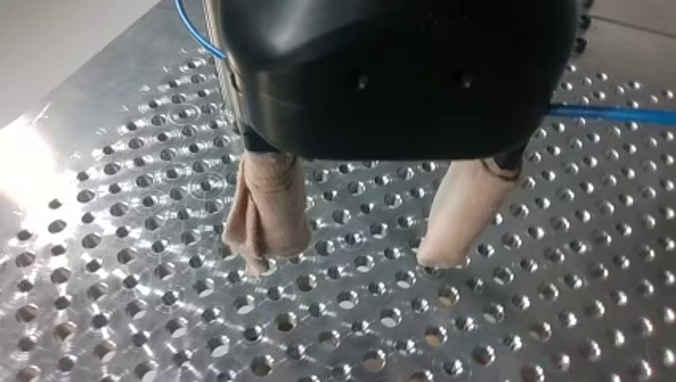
* **measured depth of point x=228, y=198:** 24.5 cm
* **Distance (point x=611, y=34, point x=568, y=124):** 10.9 cm
* **distance from camera to point x=611, y=34:** 34.1 cm
